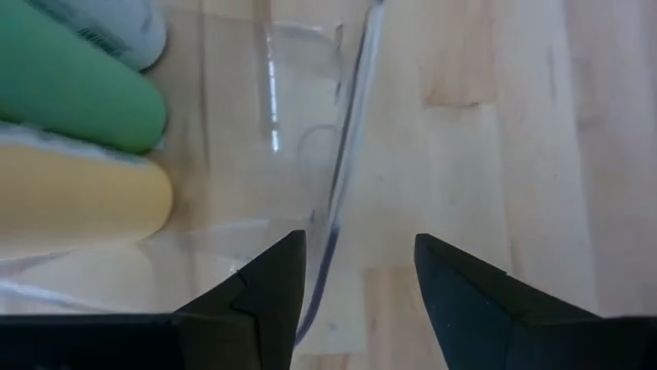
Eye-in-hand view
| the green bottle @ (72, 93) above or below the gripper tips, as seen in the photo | above |
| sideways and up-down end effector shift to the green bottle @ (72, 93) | 11.2 centimeters left / 4.6 centimeters up |
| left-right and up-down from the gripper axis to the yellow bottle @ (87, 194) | 10.6 centimeters left / 0.8 centimeters up |
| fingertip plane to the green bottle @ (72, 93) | 3.7 centimeters |
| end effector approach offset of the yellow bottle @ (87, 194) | 2.4 centimeters |
